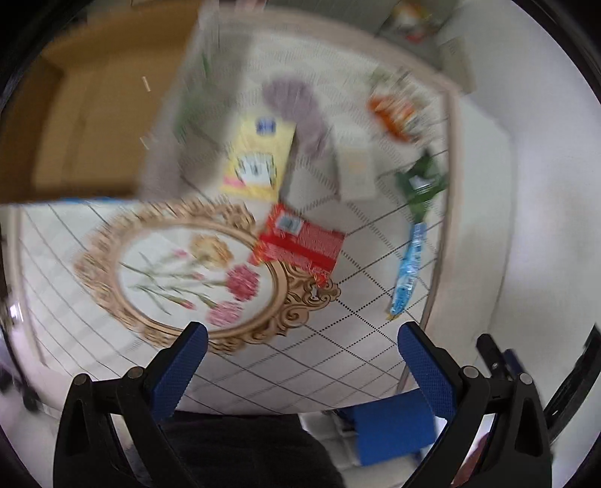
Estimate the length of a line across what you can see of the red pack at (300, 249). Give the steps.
True size ≈ 10.1 cm
Edge pixels: (262, 231), (334, 265)
Size in pixels = sqrt((334 - 262)^2 + (265 - 231)^2) = 80 px
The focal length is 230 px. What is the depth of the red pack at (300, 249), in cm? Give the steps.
Distance = focal length * true size / size in pixels = 230 * 10.1 / 80 = 29.0 cm
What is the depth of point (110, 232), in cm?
21.2
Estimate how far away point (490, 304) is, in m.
0.424
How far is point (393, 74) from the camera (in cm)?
25.6
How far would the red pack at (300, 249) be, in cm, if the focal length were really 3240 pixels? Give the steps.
Distance = focal length * true size / size in pixels = 3240 * 10.1 / 80 = 409.1 cm
